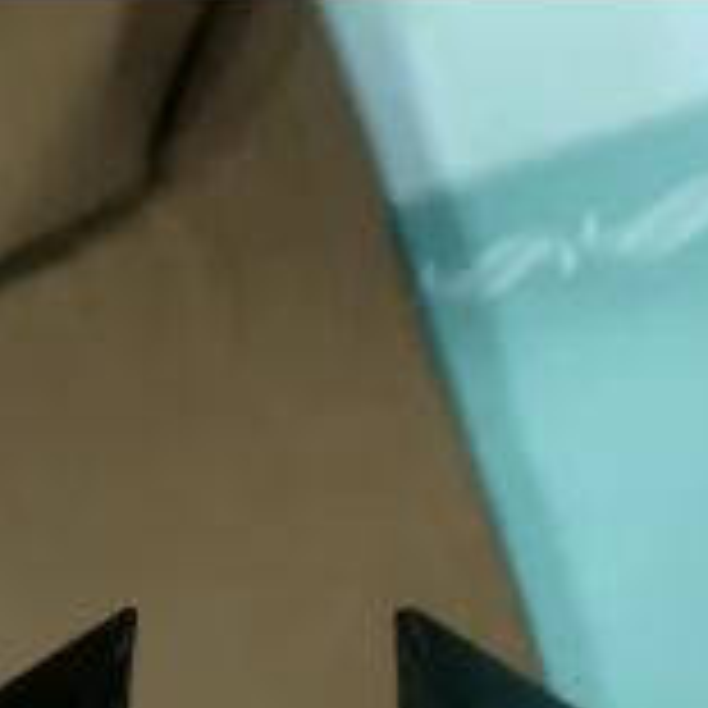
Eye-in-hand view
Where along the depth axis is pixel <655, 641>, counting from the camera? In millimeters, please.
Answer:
About 221mm.
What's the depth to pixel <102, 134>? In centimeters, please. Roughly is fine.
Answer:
About 25cm.
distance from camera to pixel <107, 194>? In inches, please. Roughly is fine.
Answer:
About 10in.
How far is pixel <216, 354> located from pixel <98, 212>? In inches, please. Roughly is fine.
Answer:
About 2in.
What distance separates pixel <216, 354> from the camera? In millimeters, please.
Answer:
About 257mm.
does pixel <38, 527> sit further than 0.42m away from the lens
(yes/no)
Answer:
No.
